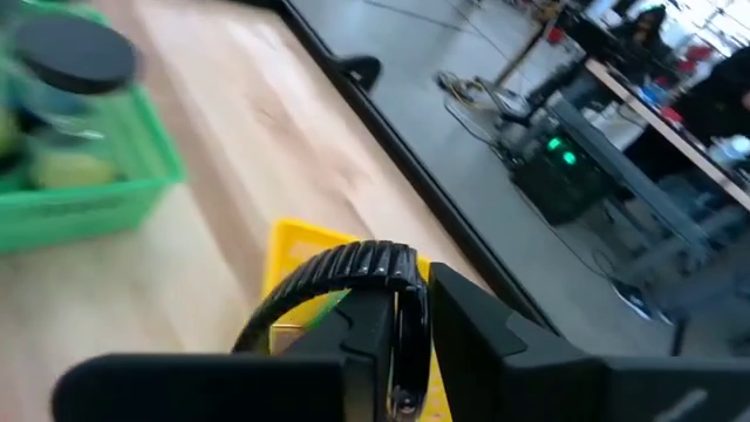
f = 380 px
Side offset from my fingertips to the green basket at (x=48, y=217), in millimeters? Just the number. Positive means left.

170

Align with the black watch: left or right?

left

The yellow basket at (x=300, y=239) within 200 mm of the fingers' ends? (yes/no)

Yes.

How far is the green basket at (x=48, y=217) from where the picture was taken, in millimeters? Just the number.

184

In the wrist image, what vertical offset does the black watch have from the end effector's pointing axis, in millimeters? Just the number. Count up as positive.

11

